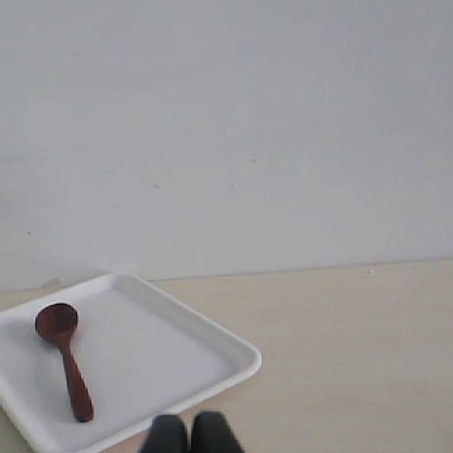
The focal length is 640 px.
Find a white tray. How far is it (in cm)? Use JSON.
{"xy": [152, 356], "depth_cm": 55.8}
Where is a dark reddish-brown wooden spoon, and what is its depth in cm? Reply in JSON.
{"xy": [56, 321], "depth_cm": 60.9}
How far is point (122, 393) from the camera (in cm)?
51.1
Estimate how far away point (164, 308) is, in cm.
63.0
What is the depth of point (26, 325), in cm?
63.1
